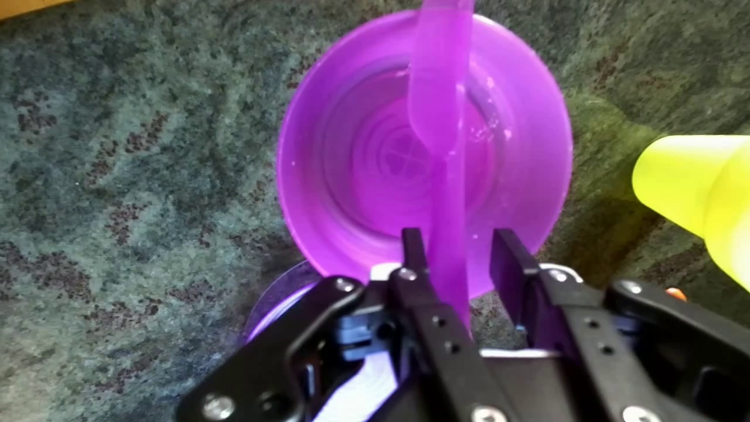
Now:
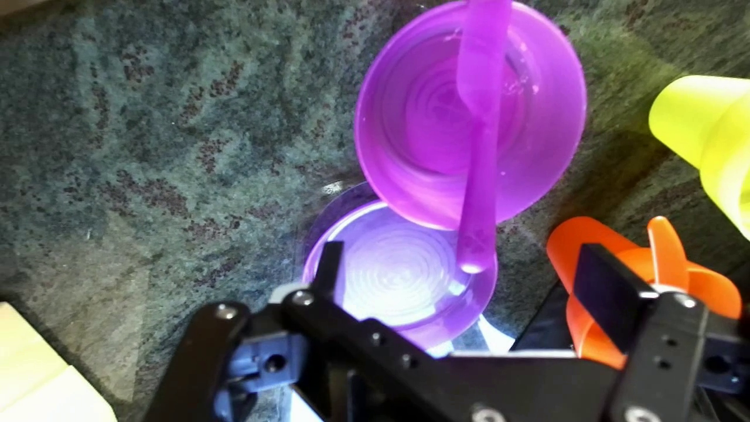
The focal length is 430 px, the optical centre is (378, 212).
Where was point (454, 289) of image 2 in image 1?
hidden
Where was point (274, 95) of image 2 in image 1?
[205, 151]
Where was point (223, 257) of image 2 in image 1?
[135, 352]
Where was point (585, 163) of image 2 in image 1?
[567, 232]
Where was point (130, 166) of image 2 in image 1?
[18, 237]
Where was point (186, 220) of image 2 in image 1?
[88, 305]
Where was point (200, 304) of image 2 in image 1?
[102, 415]
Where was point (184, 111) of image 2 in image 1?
[93, 169]
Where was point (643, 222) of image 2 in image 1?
hidden
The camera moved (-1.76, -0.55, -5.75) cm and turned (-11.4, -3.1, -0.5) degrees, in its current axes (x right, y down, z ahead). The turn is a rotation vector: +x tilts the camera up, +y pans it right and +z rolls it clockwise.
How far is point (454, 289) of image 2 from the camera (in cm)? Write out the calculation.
Match in image 1: hidden, so can't triangulate
Estimated depth ~ 43.1 cm
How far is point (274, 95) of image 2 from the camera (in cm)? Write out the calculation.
Match in image 1: (205, 151)
Lens distortion: small
Corrected for the turn = (205, 151) rotated by (11.4, 3.1, 0.5) degrees = (225, 61)
Shift in x = 225 - 274 = -49 px
Pixels from centre = 225 - 378 = -153 px
Depth = (focal length * move right - pixels from centre * move ahead) / shift = (430 * (-1.76) - (-153) * (-5.75)) / (-49) = (-756.8 - 879.75) / (-49) = -1636.55 / (-49) = 33.4 cm
